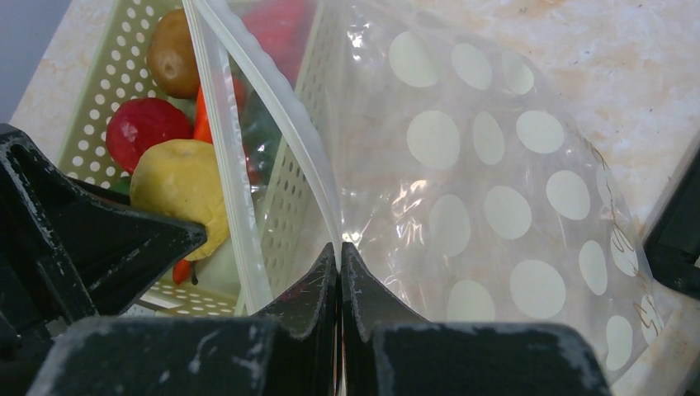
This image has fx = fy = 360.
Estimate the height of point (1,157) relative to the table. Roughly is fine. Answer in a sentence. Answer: Its height is 21 centimeters.
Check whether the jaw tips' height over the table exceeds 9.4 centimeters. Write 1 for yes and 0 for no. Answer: 1.
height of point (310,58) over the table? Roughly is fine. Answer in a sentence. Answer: Its height is 6 centimeters.
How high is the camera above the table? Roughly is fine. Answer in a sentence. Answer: It's 30 centimeters up.
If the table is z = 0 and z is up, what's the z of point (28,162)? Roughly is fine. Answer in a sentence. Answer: It's 20 centimeters up.
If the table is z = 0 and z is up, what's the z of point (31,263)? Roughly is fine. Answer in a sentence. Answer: Its height is 19 centimeters.
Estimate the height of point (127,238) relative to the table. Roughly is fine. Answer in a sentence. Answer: Its height is 15 centimeters.
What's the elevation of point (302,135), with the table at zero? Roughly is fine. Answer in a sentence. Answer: Its height is 18 centimeters.
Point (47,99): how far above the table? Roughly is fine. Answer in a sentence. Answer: It's 0 centimeters up.
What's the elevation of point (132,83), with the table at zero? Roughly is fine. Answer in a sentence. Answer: Its height is 5 centimeters.
